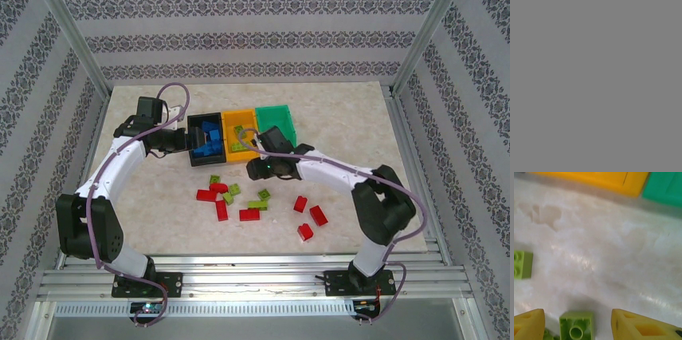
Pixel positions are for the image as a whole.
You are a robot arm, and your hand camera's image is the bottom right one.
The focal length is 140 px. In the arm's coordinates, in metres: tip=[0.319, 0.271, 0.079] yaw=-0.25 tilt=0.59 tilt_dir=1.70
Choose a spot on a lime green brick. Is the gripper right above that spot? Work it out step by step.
Lime green brick: at (576, 333)
Spot straight below the gripper: (592, 299)
Offset right in the picture ≈ -0.014 m
Offset up in the picture ≈ -0.030 m
Picture right, in the arm's axes = (cos(yaw), sin(yaw)) = (cos(-0.25), sin(-0.25)) = (0.969, -0.247)
Picture up, in the arm's axes = (-sin(yaw), cos(yaw)) = (0.247, 0.969)
Move = offset right · picture right + offset up · picture up = -0.014 · (0.969, -0.247) + (-0.030) · (0.247, 0.969) = (-0.021, -0.026) m
New position = tip + move = (0.319, 0.271) + (-0.021, -0.026) = (0.298, 0.245) m
Distance to move = √((-0.021)² + (-0.026)²) = 0.033 m
Lined up (within 0.02 m)? 0.033 ≥ 0.02, so no
